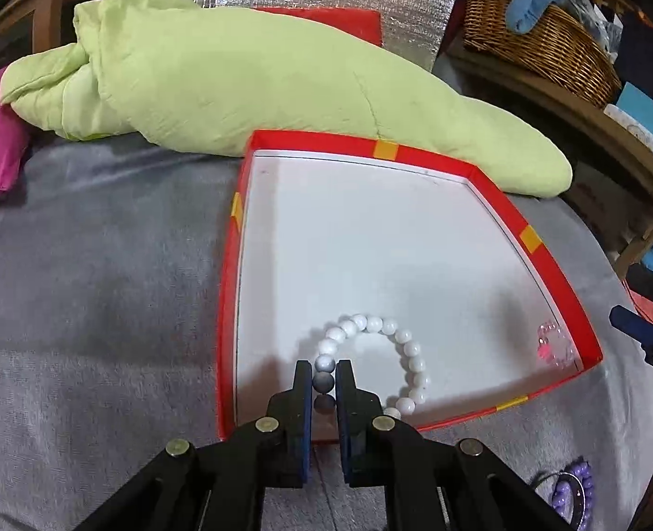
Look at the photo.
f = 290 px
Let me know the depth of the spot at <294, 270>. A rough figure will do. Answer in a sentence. It's about 7 in away.
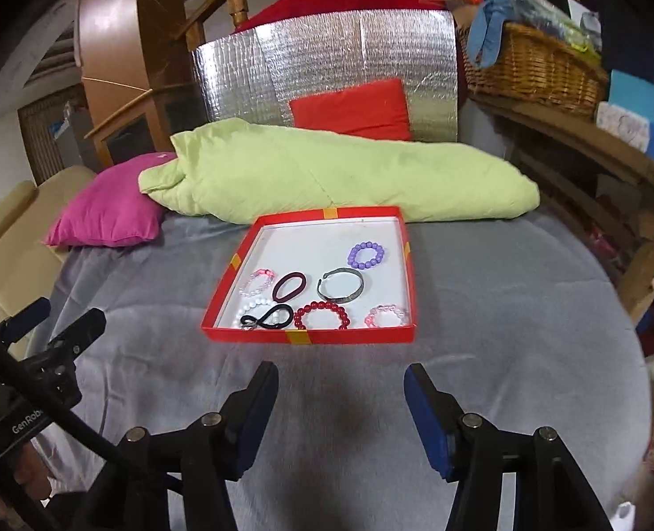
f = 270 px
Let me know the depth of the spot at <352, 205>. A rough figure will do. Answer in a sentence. It's about 19 in away.
